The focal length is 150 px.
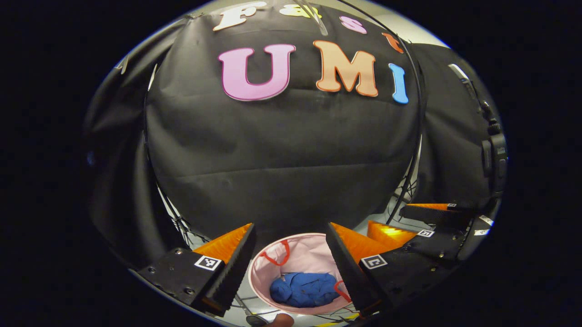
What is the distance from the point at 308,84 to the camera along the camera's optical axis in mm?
454

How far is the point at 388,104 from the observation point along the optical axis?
0.529 meters

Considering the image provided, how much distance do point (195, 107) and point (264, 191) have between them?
43.7 centimetres

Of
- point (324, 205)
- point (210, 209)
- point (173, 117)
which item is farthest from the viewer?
point (324, 205)

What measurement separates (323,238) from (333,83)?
2.043ft

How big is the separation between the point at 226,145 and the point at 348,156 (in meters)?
0.480

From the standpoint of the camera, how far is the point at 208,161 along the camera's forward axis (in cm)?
45.5

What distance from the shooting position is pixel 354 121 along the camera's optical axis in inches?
21.06

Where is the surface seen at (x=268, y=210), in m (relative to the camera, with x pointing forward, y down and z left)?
(0.566, 0.204, 0.091)

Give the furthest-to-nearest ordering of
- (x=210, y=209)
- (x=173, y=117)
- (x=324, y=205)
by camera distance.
(x=324, y=205) > (x=210, y=209) > (x=173, y=117)

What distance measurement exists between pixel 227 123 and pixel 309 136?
0.980ft

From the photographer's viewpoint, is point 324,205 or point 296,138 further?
point 324,205

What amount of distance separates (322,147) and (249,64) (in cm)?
45.5

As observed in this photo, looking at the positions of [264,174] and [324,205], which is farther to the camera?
[324,205]

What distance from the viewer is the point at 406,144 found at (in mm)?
642

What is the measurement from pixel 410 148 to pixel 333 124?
0.602m

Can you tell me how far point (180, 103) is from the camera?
36.3 cm

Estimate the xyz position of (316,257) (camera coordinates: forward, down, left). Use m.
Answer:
(0.393, 0.346, -0.087)

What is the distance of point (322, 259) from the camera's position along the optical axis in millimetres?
389

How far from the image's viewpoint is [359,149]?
56.9cm

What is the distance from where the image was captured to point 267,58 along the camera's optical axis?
0.389 meters

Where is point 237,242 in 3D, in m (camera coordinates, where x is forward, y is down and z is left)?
(0.103, 0.074, 0.046)
